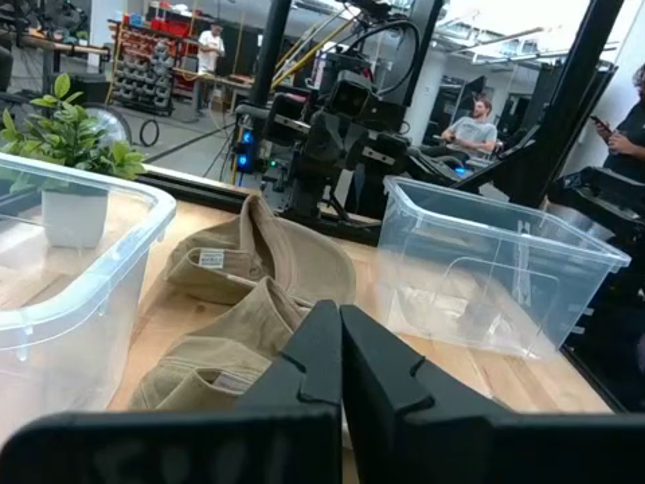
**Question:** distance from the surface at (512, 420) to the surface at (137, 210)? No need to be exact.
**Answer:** 286 mm.

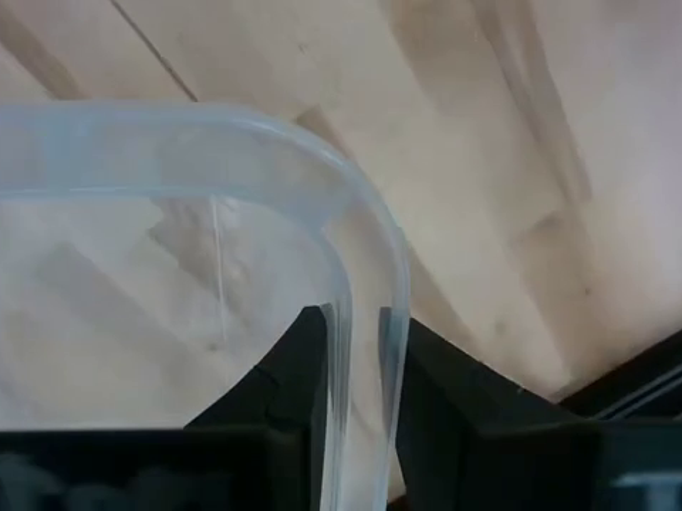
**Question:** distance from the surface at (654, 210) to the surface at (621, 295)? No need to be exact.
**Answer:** 58 mm.

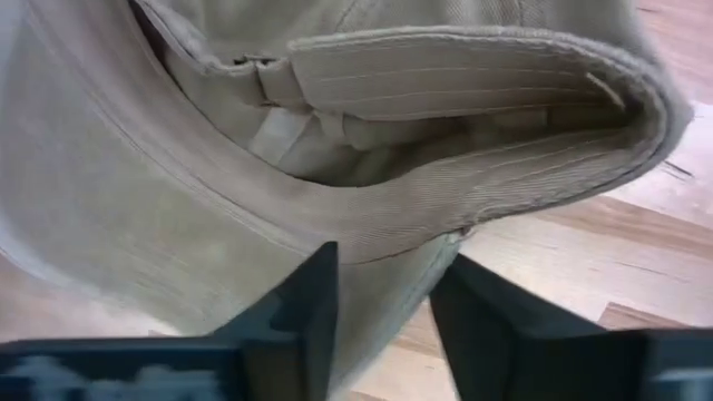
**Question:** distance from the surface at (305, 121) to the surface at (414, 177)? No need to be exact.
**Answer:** 50 mm.

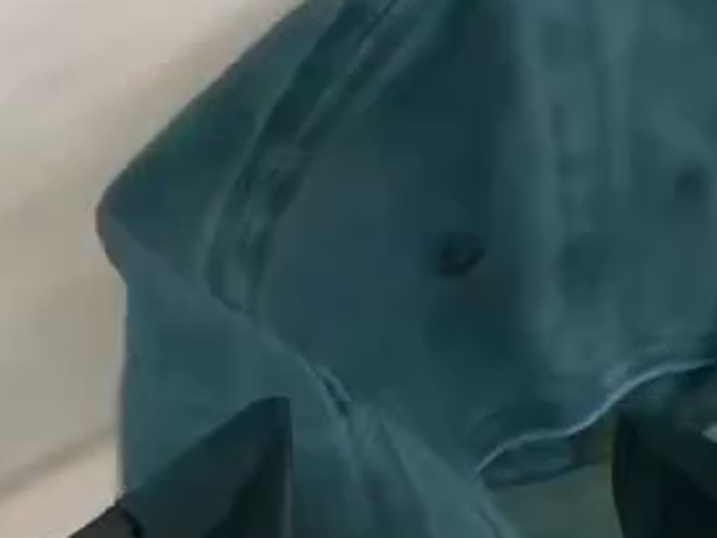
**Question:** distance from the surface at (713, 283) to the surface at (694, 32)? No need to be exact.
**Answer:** 53 mm.

